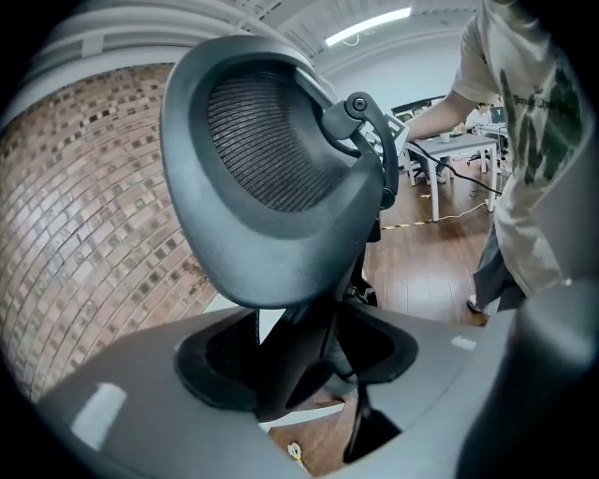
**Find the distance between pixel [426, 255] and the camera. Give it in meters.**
0.978

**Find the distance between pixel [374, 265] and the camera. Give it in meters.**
1.246

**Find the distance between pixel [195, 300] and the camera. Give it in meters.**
0.577

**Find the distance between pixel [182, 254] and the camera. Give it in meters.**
0.566

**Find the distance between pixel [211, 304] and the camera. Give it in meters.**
0.623

